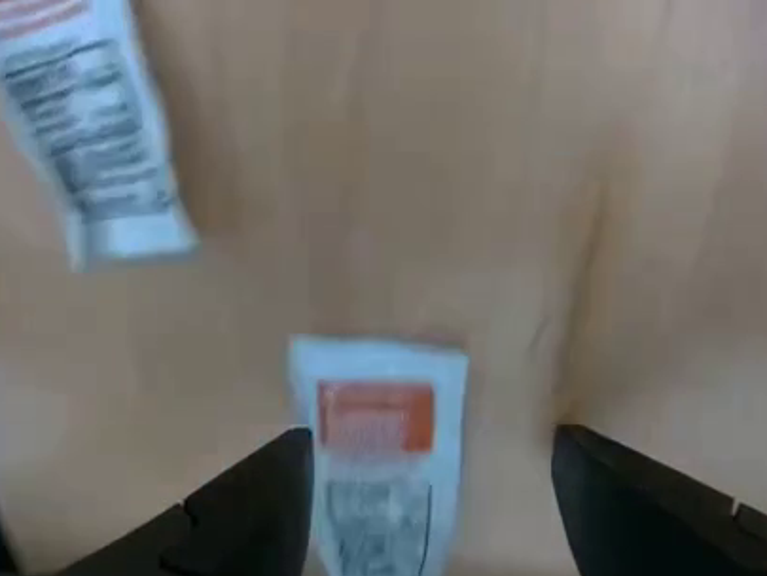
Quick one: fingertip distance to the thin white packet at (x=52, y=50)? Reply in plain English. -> Measured from the fingertips, the thin white packet at (x=52, y=50) is 8.6 cm away.
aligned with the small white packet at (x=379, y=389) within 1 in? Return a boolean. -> true
